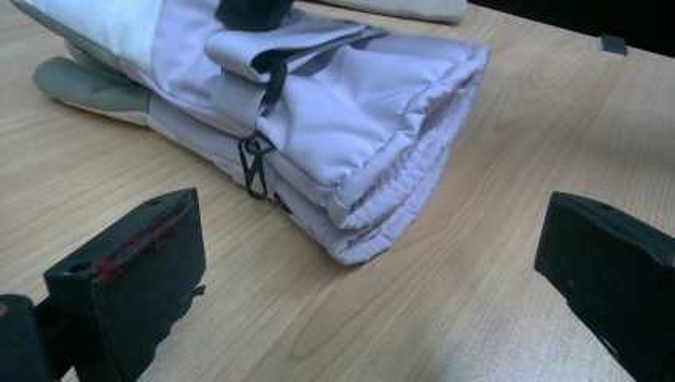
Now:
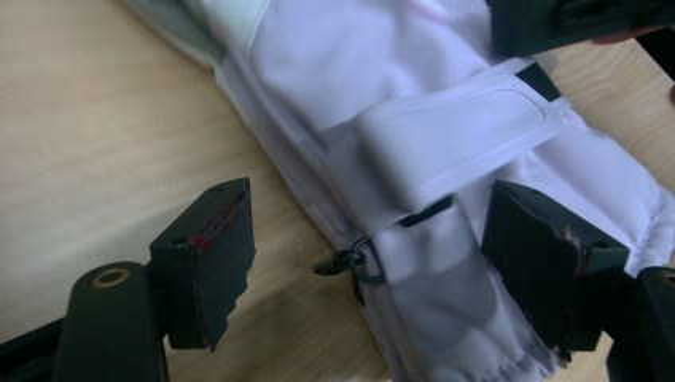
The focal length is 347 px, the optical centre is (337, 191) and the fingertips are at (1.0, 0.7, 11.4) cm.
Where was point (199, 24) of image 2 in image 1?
[128, 84]
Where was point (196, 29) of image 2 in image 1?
[128, 93]
